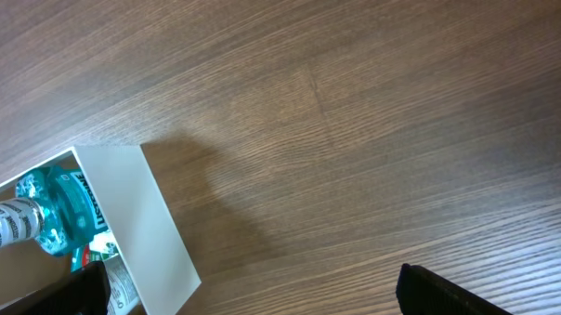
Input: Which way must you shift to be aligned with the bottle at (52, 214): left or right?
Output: That's left.
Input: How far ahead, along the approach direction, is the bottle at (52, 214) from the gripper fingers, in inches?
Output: Estimated 4.9 inches.
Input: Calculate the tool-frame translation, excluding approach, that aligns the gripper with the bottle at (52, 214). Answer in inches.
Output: Move the gripper 6.5 inches to the left and 2.4 inches down.
